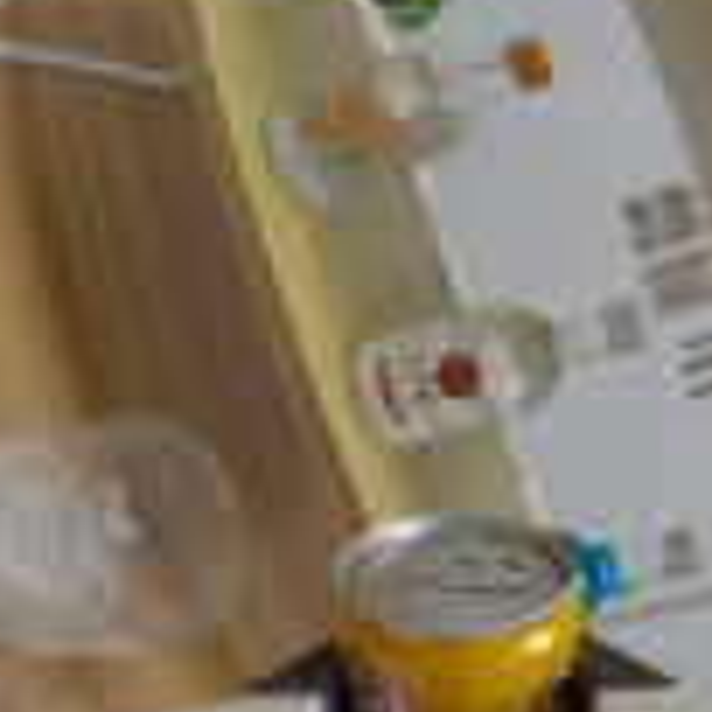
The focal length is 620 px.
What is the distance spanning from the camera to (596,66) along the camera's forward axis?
1675mm

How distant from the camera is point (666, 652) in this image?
200.3 cm

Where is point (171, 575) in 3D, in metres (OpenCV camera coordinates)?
(-0.059, 0.068, 0.175)

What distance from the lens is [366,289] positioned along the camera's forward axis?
24.6 cm

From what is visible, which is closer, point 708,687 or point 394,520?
point 394,520

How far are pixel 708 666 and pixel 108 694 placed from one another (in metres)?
2.55

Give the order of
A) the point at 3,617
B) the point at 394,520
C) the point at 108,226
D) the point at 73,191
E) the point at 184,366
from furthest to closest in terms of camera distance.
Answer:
the point at 184,366, the point at 108,226, the point at 73,191, the point at 394,520, the point at 3,617

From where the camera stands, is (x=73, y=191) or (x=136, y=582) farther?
(x=73, y=191)

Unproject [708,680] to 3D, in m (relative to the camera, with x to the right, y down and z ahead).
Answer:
(1.410, 1.381, 1.960)

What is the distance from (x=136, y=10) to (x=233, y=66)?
0.947 ft

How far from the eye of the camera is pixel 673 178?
1.67 meters

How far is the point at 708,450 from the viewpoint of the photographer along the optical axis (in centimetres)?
179.9

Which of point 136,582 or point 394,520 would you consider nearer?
point 136,582

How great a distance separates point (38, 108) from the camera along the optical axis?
0.30 metres

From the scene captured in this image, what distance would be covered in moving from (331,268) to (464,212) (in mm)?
1813

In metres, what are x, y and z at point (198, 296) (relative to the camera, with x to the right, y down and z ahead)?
(-0.106, -0.039, 0.400)

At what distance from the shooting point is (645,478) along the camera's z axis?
190.1 cm

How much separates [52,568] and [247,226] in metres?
0.12

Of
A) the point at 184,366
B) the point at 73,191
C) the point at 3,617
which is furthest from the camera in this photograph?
the point at 184,366

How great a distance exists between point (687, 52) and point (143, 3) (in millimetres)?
398

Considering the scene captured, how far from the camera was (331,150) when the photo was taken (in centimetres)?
18.8

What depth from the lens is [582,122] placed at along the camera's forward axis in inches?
68.32

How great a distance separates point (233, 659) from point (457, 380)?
0.804 feet
